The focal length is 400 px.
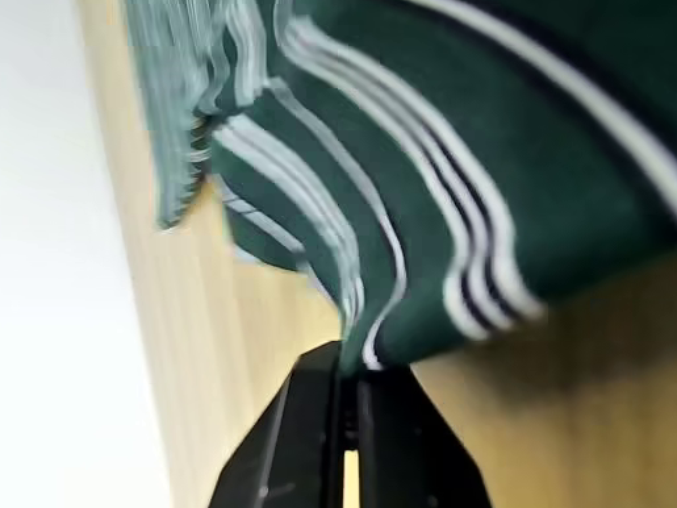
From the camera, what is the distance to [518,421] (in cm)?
9.1

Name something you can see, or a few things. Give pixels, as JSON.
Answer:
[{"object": "sleeve hem", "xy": [371, 338]}]

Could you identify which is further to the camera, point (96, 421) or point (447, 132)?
point (96, 421)

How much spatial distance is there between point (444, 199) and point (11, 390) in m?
0.64

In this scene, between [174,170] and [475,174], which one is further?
[174,170]

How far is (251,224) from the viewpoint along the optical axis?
15.0 centimetres

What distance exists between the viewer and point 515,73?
66mm

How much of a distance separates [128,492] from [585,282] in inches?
26.38

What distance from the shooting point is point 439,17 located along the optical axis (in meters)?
0.07

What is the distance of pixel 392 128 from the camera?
0.09 m

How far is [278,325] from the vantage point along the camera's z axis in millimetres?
178

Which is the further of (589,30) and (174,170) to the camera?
(174,170)

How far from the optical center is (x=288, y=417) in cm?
6.3

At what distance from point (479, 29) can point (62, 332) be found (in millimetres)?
635

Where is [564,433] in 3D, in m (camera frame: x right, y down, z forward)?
(0.050, 0.039, 0.083)

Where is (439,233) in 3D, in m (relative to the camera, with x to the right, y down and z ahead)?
(0.020, -0.004, 0.081)

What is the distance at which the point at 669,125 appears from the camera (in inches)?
2.11

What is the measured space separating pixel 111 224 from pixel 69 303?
12.3 centimetres
